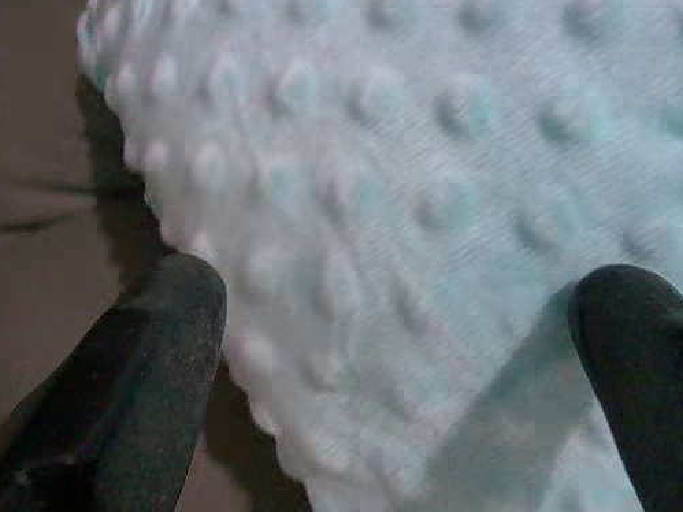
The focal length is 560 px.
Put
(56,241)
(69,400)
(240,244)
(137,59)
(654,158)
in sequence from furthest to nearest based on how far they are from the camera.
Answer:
(56,241)
(137,59)
(240,244)
(654,158)
(69,400)

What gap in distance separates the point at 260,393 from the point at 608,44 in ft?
0.336

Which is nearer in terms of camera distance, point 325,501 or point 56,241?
point 325,501

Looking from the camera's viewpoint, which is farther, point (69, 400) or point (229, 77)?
point (229, 77)

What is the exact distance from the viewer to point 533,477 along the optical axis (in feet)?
0.368

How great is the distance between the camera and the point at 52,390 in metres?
0.066

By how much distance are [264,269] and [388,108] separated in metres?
0.043

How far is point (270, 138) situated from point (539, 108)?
0.186ft

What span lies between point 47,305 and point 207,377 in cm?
16.4

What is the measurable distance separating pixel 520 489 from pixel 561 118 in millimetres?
74

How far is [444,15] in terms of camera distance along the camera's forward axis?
107 mm

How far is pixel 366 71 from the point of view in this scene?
0.114 meters

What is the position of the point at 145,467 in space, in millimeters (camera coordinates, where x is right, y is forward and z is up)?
(-24, 70, -26)

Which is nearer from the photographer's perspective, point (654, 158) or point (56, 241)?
point (654, 158)

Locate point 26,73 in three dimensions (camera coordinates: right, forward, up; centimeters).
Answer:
(-14.0, 25.1, 8.1)

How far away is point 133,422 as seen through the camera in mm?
66

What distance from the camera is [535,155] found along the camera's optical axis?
9.9cm

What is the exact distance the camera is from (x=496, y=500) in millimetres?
115

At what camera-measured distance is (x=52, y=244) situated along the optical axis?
242mm

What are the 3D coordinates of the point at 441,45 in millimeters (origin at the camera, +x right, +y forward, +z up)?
(19, 105, 40)

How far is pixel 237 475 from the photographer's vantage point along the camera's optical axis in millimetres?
194

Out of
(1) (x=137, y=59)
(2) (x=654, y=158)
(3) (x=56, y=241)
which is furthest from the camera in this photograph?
(3) (x=56, y=241)
